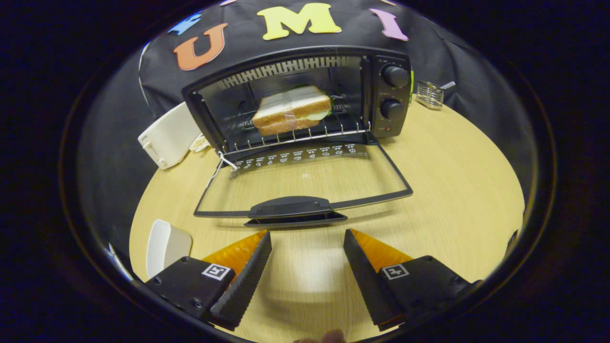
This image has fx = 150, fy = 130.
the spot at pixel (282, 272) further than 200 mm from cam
no
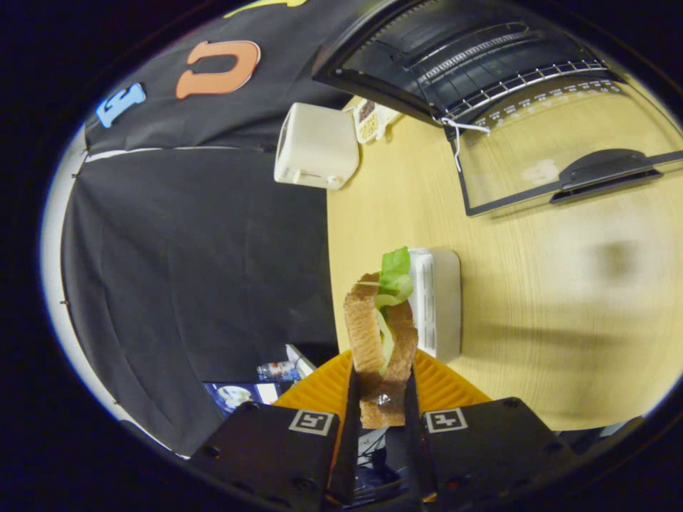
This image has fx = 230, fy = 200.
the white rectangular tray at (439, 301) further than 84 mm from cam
yes
